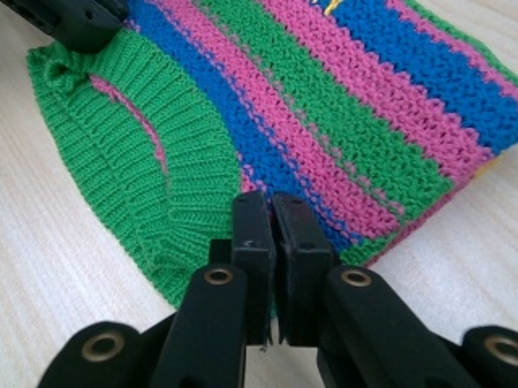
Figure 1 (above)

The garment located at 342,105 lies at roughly 9.8 centimetres from the camera.
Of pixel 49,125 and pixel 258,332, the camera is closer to pixel 258,332.
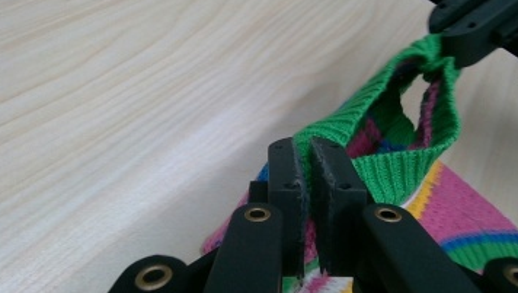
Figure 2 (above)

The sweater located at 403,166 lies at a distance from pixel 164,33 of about 19.6 centimetres.
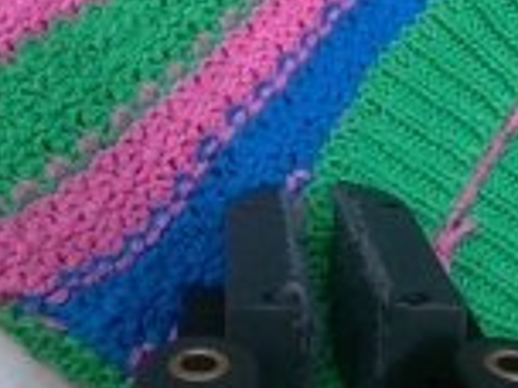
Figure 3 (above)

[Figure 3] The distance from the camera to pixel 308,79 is 10.4 centimetres.
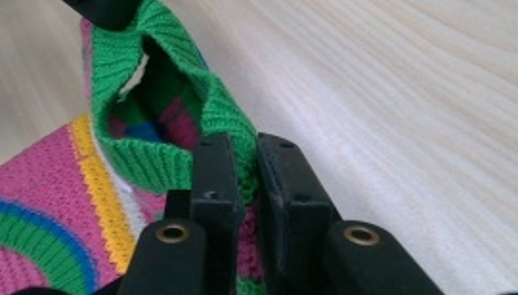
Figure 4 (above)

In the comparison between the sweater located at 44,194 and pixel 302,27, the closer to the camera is the sweater located at 44,194.
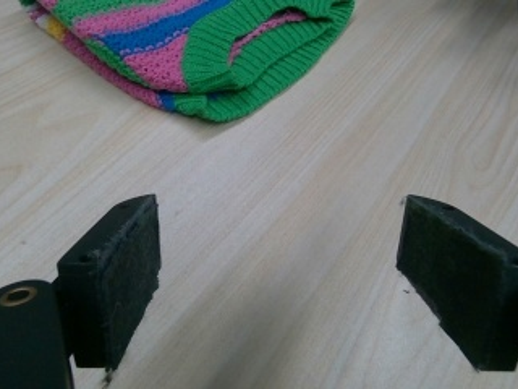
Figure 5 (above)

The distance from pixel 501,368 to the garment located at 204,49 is 17.2 centimetres.
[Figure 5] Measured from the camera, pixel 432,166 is 18.3 centimetres away.
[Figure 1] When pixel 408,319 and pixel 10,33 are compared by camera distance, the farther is pixel 10,33.
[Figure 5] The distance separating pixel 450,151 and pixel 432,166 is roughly 1.7 centimetres.
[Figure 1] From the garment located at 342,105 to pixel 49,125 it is 11.3 centimetres.
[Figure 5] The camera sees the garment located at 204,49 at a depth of 17.9 centimetres.
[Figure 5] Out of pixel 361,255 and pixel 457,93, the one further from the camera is pixel 457,93.
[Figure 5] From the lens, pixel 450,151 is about 18.9 centimetres away.
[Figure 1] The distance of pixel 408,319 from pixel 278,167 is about 5.2 centimetres.
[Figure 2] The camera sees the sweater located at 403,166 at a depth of 11.4 centimetres.
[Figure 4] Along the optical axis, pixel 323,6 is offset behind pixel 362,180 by 5.1 centimetres.
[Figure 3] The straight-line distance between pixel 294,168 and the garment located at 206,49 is 2.1 centimetres.
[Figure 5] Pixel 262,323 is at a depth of 13.3 centimetres.
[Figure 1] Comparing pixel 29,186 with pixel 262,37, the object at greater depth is pixel 29,186.
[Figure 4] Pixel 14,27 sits 28.0 centimetres from the camera.
